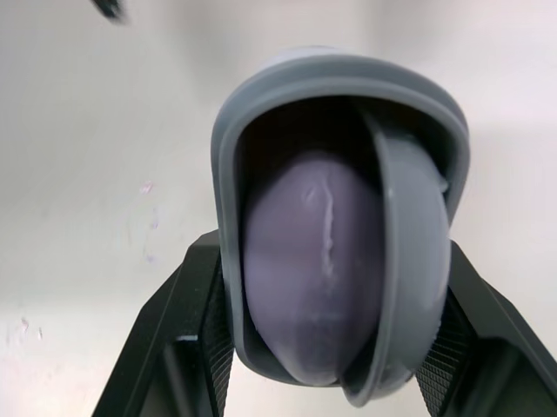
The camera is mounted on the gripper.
What's the as-the-crow-flies distance from the soap at (313, 261) to the point at (238, 182) in cm? approx 1.9 cm
Can you measure the point at (432, 347) to the point at (258, 333) in cm? I'd say 3.4 cm.
Tell me how far into the scene the point at (144, 192) sits, measured from the camera. Answer in cm. Close to 15.4 cm.
how far away is the point at (258, 333) from the camera in this shot
Answer in cm. It's roughly 6.7 cm from the lens.
Report the depth value at the soap at (313, 261). Answer in cm. Maybe 5.6 cm.
